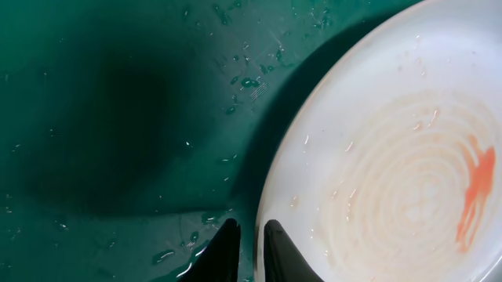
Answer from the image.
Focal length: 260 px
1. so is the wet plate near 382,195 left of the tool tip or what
no
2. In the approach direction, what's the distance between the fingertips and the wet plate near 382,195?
Around 30 mm forward.
